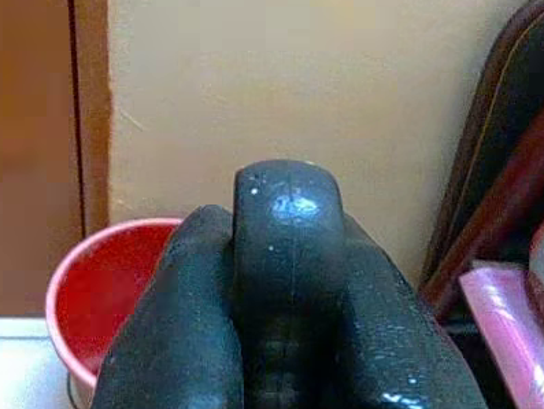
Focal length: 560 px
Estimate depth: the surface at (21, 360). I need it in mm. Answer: 838 mm.
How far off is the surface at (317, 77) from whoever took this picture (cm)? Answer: 65.4 cm.
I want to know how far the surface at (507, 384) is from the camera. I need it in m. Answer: 0.598 m.
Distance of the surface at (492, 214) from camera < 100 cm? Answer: Yes.
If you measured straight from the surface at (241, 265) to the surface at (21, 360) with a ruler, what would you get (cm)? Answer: 89.7 cm.
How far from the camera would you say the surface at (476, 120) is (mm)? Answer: 654 mm.
